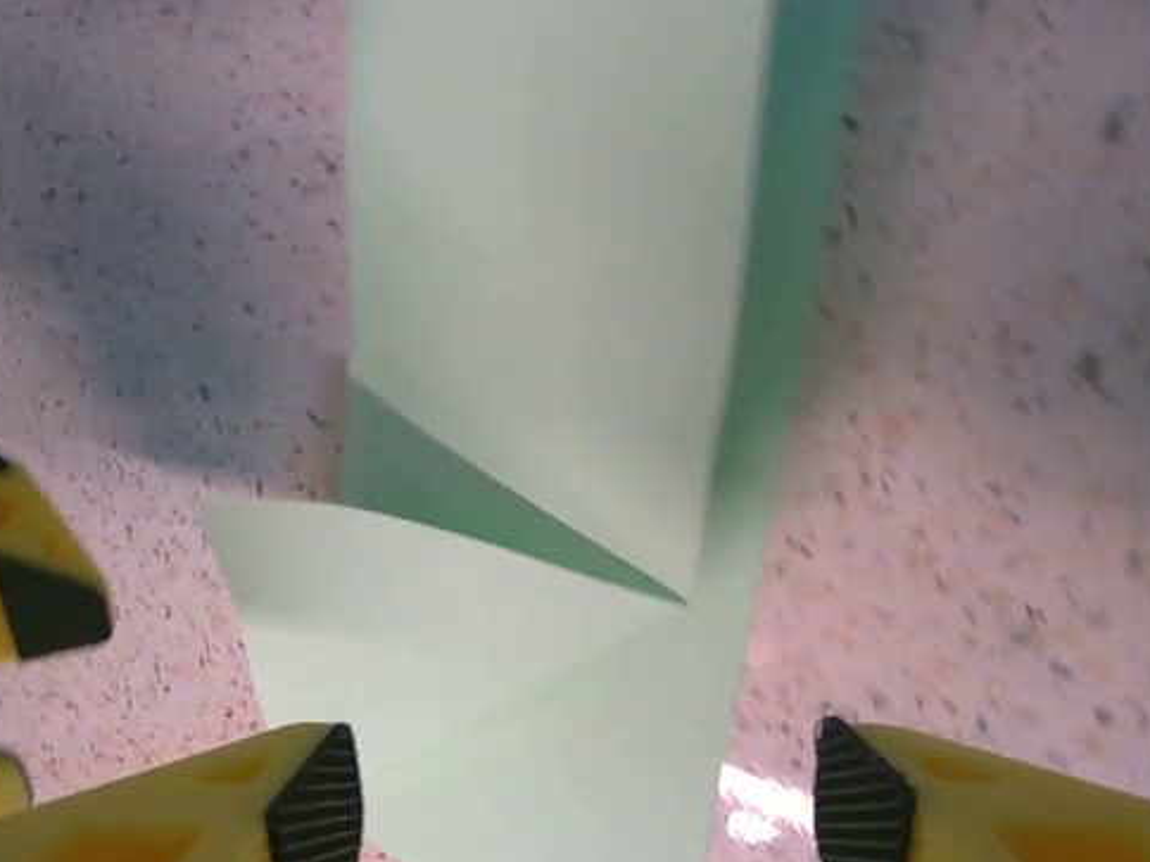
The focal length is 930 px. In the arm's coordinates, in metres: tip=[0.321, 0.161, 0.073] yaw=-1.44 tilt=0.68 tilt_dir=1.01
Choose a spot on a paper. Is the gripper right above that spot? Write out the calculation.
Paper: at (538, 706)
Where the gripper would land: (805, 623)
Gap right in the picture ≈ -0.052 m
Gap up in the picture ≈ -0.023 m
Picture right, in the arm's axes = (cos(yaw), sin(yaw)) = (cos(-1.44), sin(-1.44)) = (0.130, -0.991)
Picture up, in the arm's axes = (-sin(yaw), cos(yaw)) = (0.991, 0.130)
Move = gap right * picture right + gap up * picture up = -0.052 * (0.130, -0.991) + (-0.023) * (0.991, 0.130) = (-0.030, 0.049) m
Goal = tip + move = (0.321, 0.161) + (-0.030, 0.049) = (0.291, 0.210) m
Distance to move = sqrt((-0.030)^2 + 0.049^2) = 0.057 m
Lined up (within 0.02 m)? 0.057 >= 0.02, so no
